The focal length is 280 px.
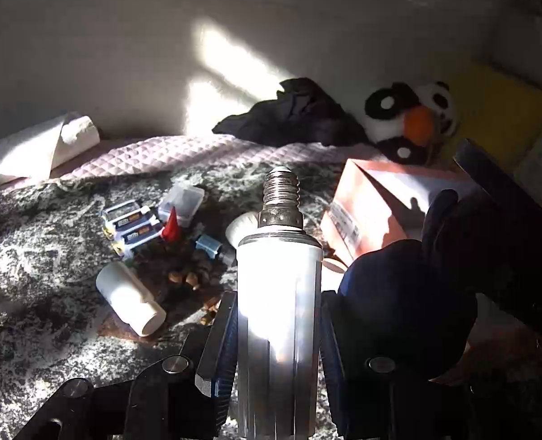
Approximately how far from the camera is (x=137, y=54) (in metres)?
0.573

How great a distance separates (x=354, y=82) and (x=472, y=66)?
463 mm

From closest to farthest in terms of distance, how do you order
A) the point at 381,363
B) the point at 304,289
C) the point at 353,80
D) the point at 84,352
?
the point at 381,363 → the point at 304,289 → the point at 84,352 → the point at 353,80

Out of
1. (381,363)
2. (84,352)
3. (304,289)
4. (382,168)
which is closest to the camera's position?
(381,363)

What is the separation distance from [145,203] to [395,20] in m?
0.788

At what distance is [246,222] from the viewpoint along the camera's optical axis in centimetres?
41.5

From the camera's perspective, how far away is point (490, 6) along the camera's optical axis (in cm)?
72.5

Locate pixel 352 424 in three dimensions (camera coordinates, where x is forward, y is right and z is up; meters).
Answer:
(0.065, 0.019, -0.050)

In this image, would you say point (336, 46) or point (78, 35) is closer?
point (78, 35)

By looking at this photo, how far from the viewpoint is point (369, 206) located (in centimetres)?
40.3

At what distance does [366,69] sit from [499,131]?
433mm

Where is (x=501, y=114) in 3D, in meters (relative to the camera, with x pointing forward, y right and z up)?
(0.717, 0.676, 0.306)

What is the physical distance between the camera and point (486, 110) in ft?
2.485

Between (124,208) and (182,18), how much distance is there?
0.419 meters

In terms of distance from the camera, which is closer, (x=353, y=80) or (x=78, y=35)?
(x=78, y=35)

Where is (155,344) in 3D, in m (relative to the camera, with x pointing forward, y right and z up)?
(0.309, -0.124, -0.135)

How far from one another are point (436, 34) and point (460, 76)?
0.174 m

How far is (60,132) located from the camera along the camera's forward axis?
47.0 centimetres

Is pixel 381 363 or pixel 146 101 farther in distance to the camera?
pixel 146 101

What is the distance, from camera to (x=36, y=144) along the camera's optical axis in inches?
17.45

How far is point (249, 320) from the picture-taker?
10.2 centimetres

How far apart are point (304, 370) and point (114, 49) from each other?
27.45 inches

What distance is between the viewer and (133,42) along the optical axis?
55.2cm
